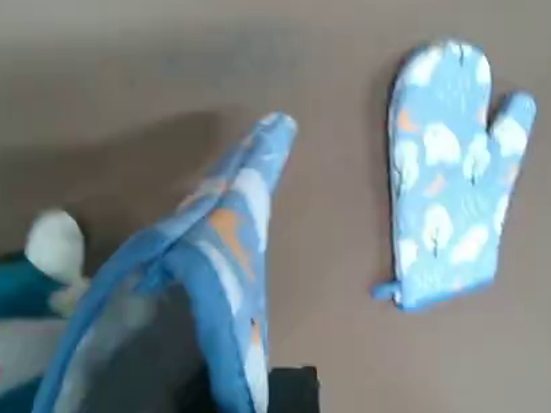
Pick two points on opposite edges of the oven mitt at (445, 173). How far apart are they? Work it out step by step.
Physical size ≈ 25.8 cm
Opposite edges: (411, 309), (477, 49)
Size in the image = √((477 − 411)² + (309 − 49)²) = 268 px
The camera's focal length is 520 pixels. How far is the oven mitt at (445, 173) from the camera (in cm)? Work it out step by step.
Distance = focal length × physical size ÷ size in the image = 520 × 25.8 ÷ 268 = 50.1 cm
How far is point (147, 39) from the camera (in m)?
0.353
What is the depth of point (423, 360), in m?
0.606
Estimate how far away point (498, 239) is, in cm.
55.8
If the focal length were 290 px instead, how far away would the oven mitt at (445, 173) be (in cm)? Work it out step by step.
Distance = focal length × physical size ÷ size in the image = 290 × 25.8 ÷ 268 = 27.9 cm
